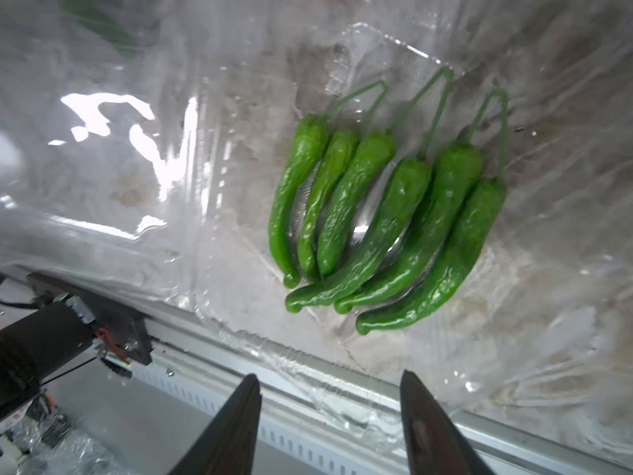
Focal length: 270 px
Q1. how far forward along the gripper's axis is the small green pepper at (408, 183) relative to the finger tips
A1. About 0.050 meters

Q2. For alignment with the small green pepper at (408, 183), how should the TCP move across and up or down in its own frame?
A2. Right 0.033 meters, up 0.055 meters

